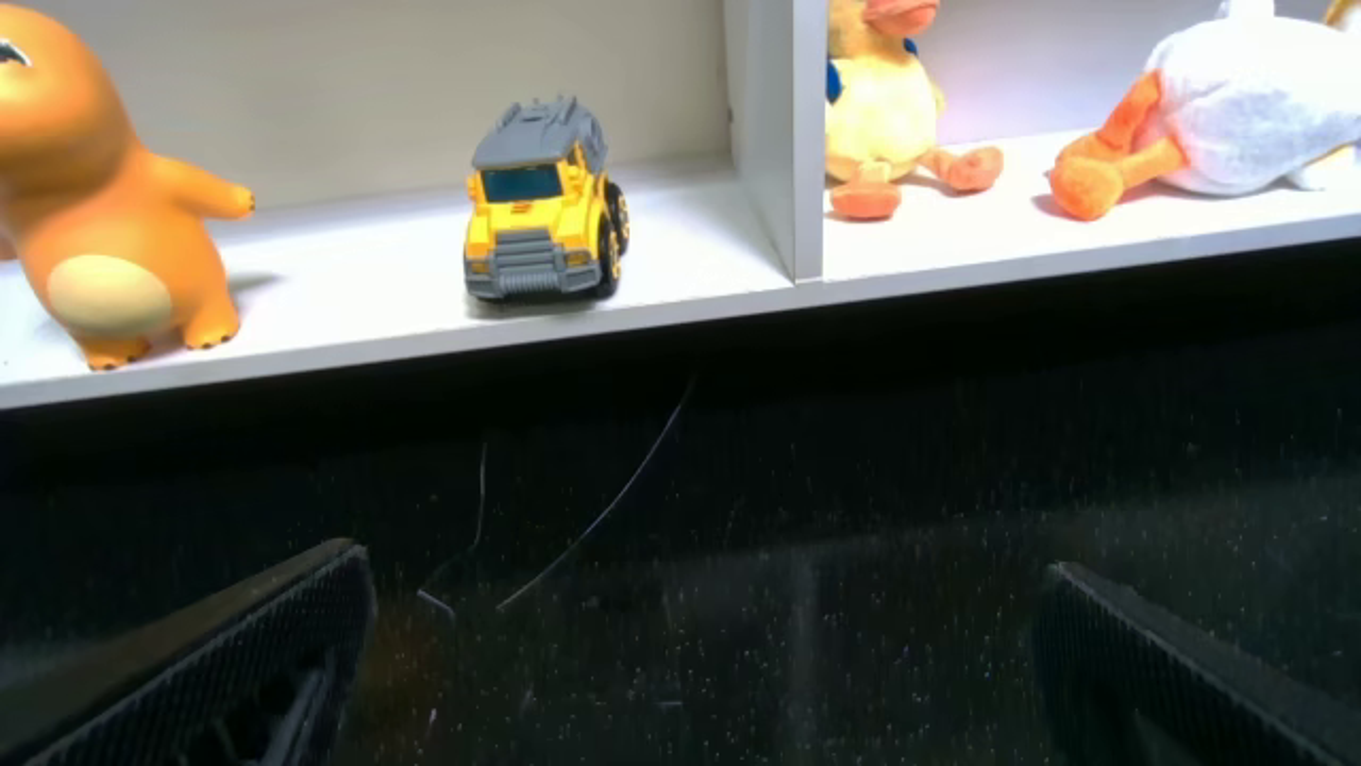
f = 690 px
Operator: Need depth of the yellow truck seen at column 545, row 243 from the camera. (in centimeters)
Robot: 27.7 centimeters from the camera.
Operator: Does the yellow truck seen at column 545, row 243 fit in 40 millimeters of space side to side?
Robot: no
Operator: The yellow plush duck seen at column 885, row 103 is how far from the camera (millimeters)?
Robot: Maybe 339 millimeters.
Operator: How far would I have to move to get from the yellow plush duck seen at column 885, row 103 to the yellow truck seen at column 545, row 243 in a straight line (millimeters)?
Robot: 188 millimeters or so.
